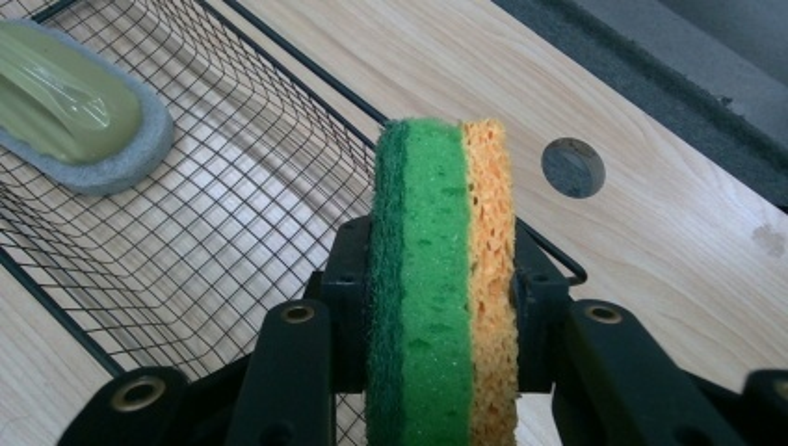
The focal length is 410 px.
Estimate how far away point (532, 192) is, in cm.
28.9
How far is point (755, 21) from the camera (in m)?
1.238
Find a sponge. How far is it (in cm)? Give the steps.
Pixel: (441, 367)
Endpoints: (372, 281), (508, 281)
Apparent size = 508 - 372 = 136 px
Actual size ~ 2.5 cm
Distance from the camera = focal length * actual size / apparent size = 410 * 2.5 / 136 = 7.5 cm
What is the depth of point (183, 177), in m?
0.262
